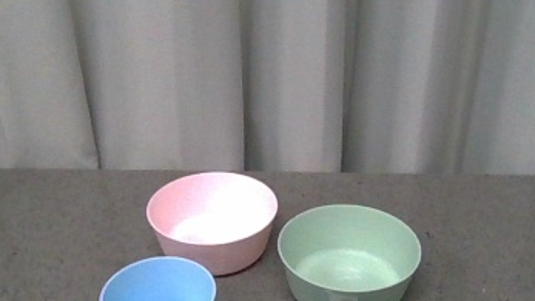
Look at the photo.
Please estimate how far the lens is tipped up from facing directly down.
about 63°

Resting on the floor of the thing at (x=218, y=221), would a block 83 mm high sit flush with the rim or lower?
no

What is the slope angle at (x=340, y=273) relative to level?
about 4°

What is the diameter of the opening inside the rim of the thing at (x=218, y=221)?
about 115 mm

